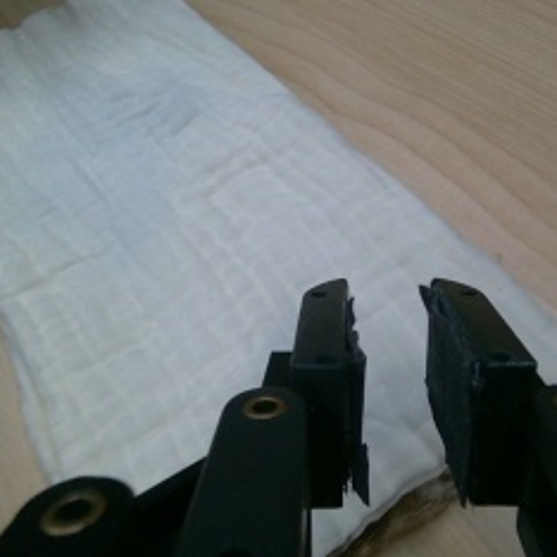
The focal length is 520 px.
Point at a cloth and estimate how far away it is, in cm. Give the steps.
Pixel: (163, 215)
Edge pixels: (40, 458), (323, 121)
Apparent span = √((323 - 40)² + (458 - 121)²) = 440 px
Physical span ≈ 15.3 cm
Depth = focal length · physical span / apparent span = 520 · 15.3 / 440 = 18.1 cm
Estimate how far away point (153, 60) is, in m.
0.246
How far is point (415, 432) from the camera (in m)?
0.143
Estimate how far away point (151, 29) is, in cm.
25.7
